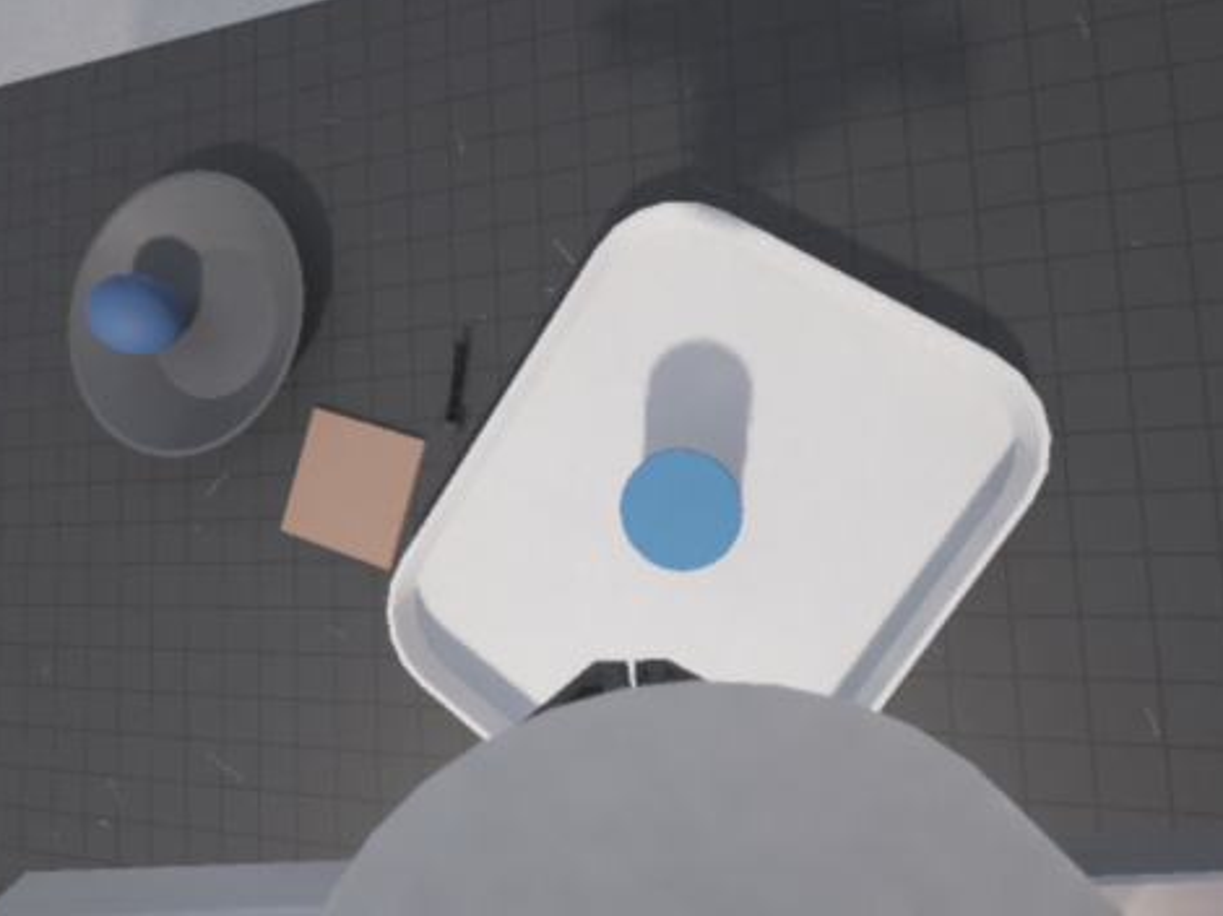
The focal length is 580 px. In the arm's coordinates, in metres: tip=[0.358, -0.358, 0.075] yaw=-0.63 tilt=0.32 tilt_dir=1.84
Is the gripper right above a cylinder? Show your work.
Cylinder: pixel (680, 511)
Where the gripper would land: (683, 568)
Error right in the image ≈ 0.003 m
Error up in the image ≈ 0.026 m
Image right, in the arm's axes = (cos(yaw), sin(yaw)) = (cos(-0.63), sin(-0.63)) = (0.808, -0.589)
Image up, in the arm's axes = (-sin(yaw), cos(yaw)) = (0.589, 0.808)
Move = error right × image right + error up × image up = 0.003 × (0.808, -0.589) + 0.026 × (0.589, 0.808) = (0.018, 0.019) m
New position = tip + move = (0.358, -0.358) + (0.018, 0.019) = (0.376, -0.339) m
Length of the move = √(0.018² + 0.019²) = 0.026 m
Lined up (within 0.02 m)? 0.026 ≥ 0.02, so no
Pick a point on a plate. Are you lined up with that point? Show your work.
Plate: pixel (225, 313)
Where the gripper would land: (683, 568)
Error right in the image ≈ -0.237 m
Error up in the image ≈ 0.132 m
Image right, in the arm's axes = (cos(yaw), sin(yaw)) = (cos(-0.63), sin(-0.63)) = (0.808, -0.589)
Image up, in the arm's axes = (-sin(yaw), cos(yaw)) = (0.589, 0.808)
Move = error right × image right + error up × image up = -0.237 × (0.808, -0.589) + 0.132 × (0.589, 0.808) = (-0.114, 0.246) m
New position = tip + move = (0.358, -0.358) + (-0.114, 0.246) = (0.244, -0.112) m
Length of the move = √((-0.114)² + 0.246²) = 0.271 m
Lined up (within 0.02 m)? 0.271 ≥ 0.02, so no
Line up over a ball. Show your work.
Ball: pixel (136, 313)
Where the gripper would land: (683, 568)
Error right in the image ≈ -0.253 m
Error up in the image ≈ 0.123 m
Image right, in the arm's axes = (cos(yaw), sin(yaw)) = (cos(-0.63), sin(-0.63)) = (0.808, -0.589)
Image up, in the arm's axes = (-sin(yaw), cos(yaw)) = (0.589, 0.808)
Move = error right × image right + error up × image up = -0.253 × (0.808, -0.589) + 0.123 × (0.589, 0.808) = (-0.132, 0.248) m
New position = tip + move = (0.358, -0.358) + (-0.132, 0.248) = (0.226, -0.110) m
Length of the move = √((-0.132)² + 0.248²) = 0.281 m
Lined up to begin with (within 0.02 m)? 0.281 ≥ 0.02, so no
